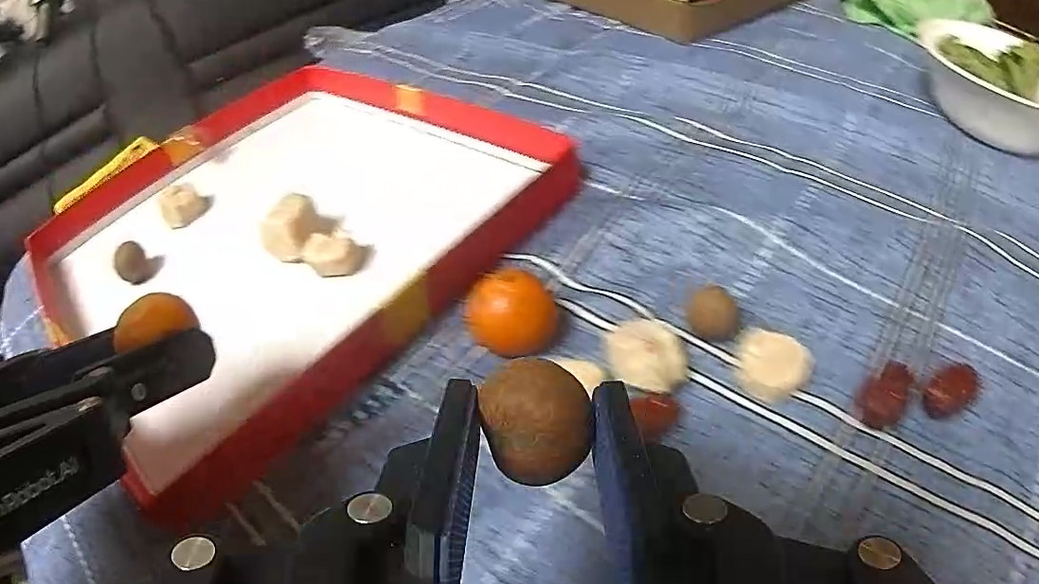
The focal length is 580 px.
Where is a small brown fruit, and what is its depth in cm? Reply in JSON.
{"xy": [712, 312], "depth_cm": 21.6}
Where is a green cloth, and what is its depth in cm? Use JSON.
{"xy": [909, 5], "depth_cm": 44.4}
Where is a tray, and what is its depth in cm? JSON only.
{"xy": [445, 118], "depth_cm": 35.6}
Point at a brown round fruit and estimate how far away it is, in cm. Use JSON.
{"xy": [537, 421], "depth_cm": 11.0}
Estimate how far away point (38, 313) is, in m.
0.270
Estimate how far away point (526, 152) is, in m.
0.325
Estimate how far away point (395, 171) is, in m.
0.341
